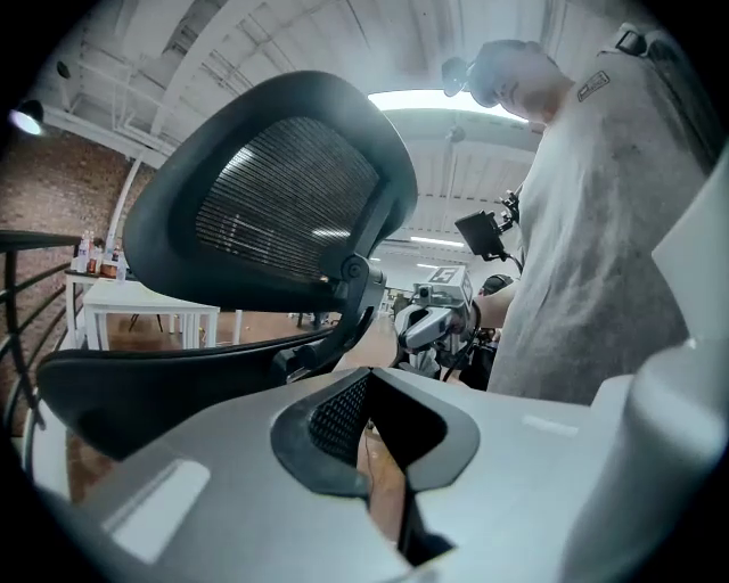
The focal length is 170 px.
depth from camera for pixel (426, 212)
The estimated depth of pixel (426, 212) from the camera is 2979 mm.
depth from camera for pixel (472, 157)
The estimated depth of pixel (472, 157) from the camera is 1714 mm.
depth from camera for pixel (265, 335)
The estimated depth of pixel (265, 335) from the camera is 2460 mm.
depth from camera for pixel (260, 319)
The estimated depth of pixel (260, 319) from the camera is 3172 mm.
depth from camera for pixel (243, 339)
The estimated depth of pixel (243, 339) from the camera is 2062 mm.
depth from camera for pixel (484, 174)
The estimated depth of pixel (484, 174) from the camera is 1927 mm.
